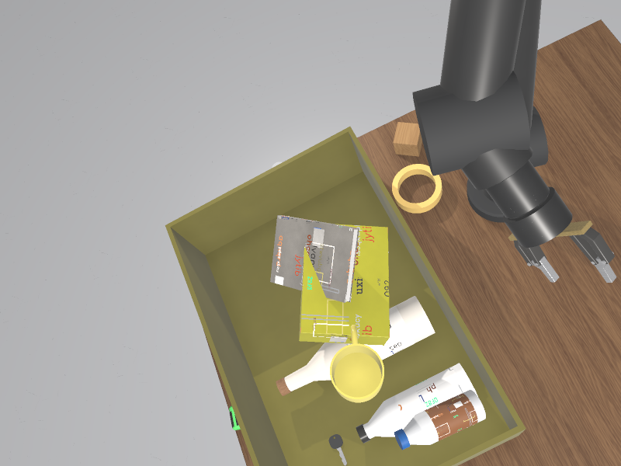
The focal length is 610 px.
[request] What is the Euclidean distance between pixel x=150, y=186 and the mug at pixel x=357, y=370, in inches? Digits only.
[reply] 56.2
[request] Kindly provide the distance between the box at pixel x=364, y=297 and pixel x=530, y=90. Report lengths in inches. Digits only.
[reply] 16.8
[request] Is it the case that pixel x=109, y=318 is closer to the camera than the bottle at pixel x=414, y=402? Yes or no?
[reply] No
